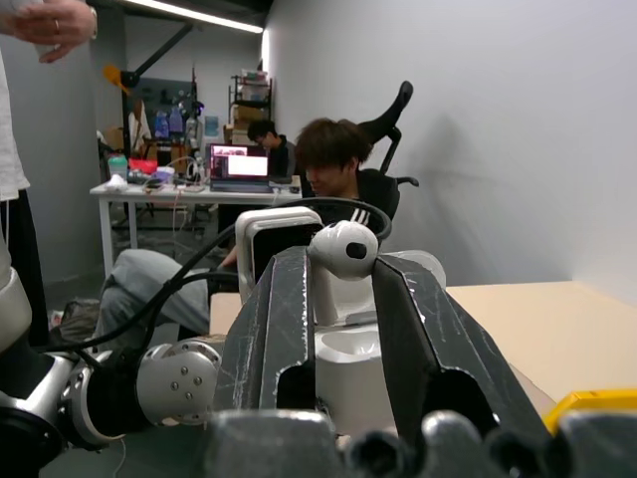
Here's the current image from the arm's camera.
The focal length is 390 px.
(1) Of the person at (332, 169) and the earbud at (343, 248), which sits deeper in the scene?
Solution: the person
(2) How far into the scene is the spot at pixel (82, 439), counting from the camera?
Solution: 0.272 meters
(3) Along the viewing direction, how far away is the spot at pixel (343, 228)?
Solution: 0.099 meters
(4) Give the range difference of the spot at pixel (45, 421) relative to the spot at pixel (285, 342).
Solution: 0.190 meters
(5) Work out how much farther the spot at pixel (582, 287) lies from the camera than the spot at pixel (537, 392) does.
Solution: 0.367 meters
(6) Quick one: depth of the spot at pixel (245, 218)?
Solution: 0.194 meters
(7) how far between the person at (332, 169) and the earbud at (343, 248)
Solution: 1.090 meters
